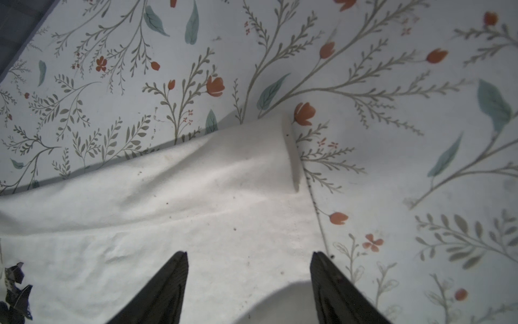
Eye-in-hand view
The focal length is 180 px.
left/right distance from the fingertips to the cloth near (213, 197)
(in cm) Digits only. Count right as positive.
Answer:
-3.0
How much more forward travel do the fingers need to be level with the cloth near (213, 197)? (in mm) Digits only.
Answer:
62
